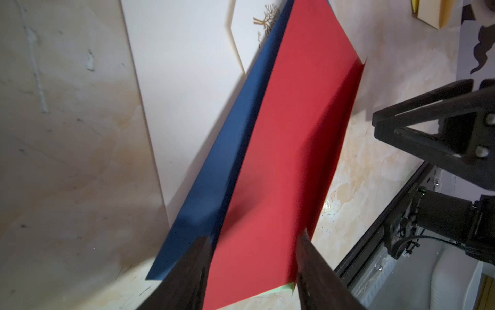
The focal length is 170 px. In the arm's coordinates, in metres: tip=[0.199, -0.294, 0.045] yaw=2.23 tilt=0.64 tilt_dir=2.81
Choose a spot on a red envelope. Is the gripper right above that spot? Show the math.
Red envelope: at (281, 160)
Where the gripper would land: (228, 222)
Offset right in the picture ≈ 0.046 m
Offset up in the picture ≈ 0.035 m
Picture right, in the arm's axes = (cos(yaw), sin(yaw)) = (cos(2.23), sin(2.23)) = (-0.612, 0.790)
Picture up, in the arm's axes = (-sin(yaw), cos(yaw)) = (-0.790, -0.612)
Move = offset right × picture right + offset up × picture up = 0.046 × (-0.612, 0.790) + 0.035 × (-0.790, -0.612) = (-0.056, 0.015) m
Goal = tip + move = (0.199, -0.294) + (-0.056, 0.015) = (0.143, -0.279) m
Length of the move = √((-0.056)² + 0.015²) = 0.058 m
Lined up (within 0.02 m)? 0.058 ≥ 0.02, so no
